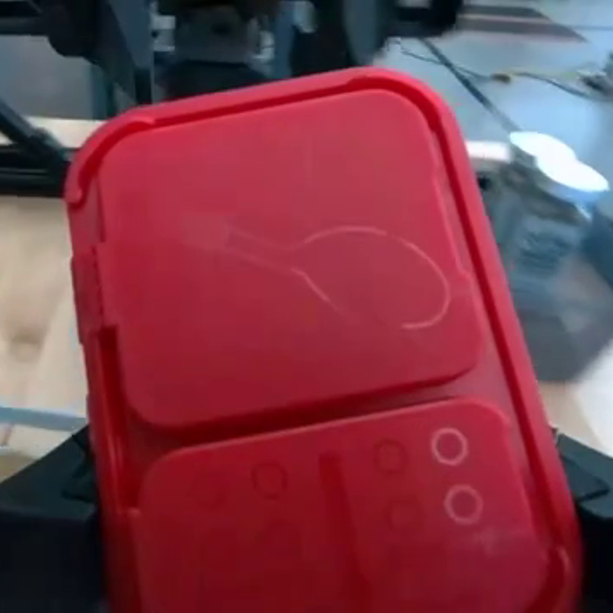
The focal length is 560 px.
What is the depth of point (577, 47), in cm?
401.9
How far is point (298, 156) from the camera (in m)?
0.070
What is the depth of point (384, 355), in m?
0.066
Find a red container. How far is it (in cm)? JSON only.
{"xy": [329, 470], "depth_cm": 6.3}
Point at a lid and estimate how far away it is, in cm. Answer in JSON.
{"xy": [569, 182], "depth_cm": 42.3}
